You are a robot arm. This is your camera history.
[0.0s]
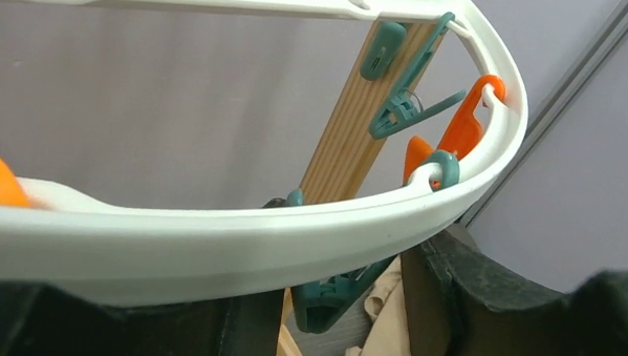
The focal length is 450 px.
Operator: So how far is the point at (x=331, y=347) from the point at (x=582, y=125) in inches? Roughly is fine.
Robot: approximately 20 in
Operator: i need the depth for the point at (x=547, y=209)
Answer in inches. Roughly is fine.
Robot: approximately 29 in
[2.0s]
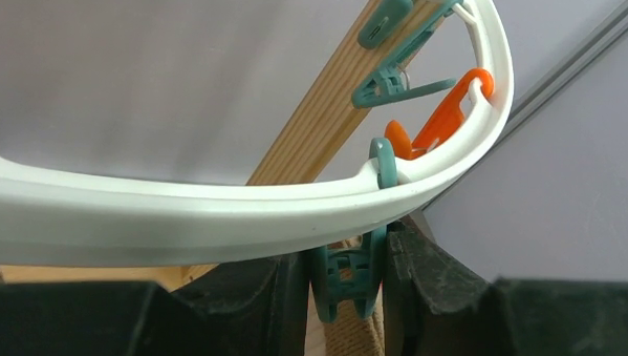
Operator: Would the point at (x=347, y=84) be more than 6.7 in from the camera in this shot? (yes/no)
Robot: yes
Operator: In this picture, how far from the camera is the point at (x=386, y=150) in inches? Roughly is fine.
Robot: approximately 4 in
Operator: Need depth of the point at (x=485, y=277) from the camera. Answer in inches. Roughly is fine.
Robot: approximately 30 in
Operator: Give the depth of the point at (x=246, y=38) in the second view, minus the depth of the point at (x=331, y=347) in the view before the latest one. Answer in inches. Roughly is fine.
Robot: -3 in
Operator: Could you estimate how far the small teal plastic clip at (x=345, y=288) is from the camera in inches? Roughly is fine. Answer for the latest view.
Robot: approximately 5 in
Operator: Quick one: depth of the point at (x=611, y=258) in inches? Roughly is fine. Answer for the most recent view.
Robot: approximately 24 in
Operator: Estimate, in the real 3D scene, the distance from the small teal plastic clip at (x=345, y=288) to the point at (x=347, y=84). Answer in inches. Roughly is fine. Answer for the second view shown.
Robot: approximately 8 in
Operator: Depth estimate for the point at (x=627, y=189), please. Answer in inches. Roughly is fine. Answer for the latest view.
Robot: approximately 24 in
